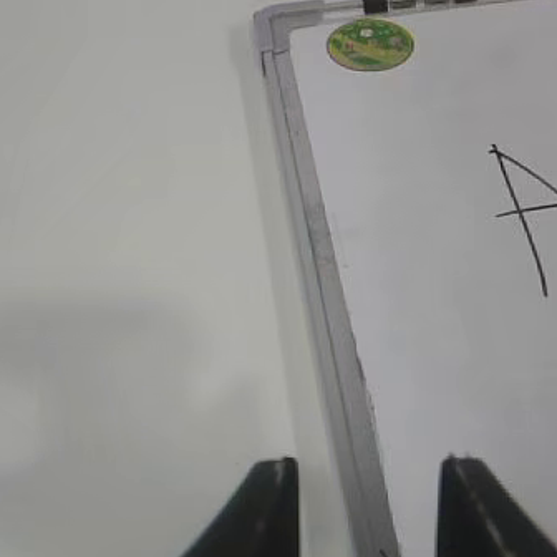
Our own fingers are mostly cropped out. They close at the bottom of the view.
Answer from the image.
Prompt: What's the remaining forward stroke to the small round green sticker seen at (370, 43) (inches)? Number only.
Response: 17.4

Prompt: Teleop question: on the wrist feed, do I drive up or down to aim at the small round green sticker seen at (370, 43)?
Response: up

